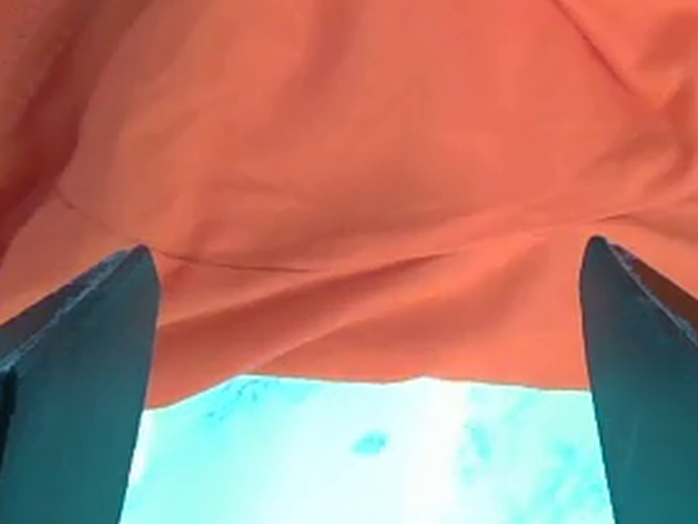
measured depth of the point at (54, 235)	21 centimetres
deeper of the point at (122, 132) and the point at (434, 381)	the point at (434, 381)
the point at (696, 74) camera depth	28 centimetres
the point at (437, 54) z distance from camera	25 centimetres
depth at the point at (18, 159)	21 centimetres
distance camera to the point at (253, 318)	24 centimetres
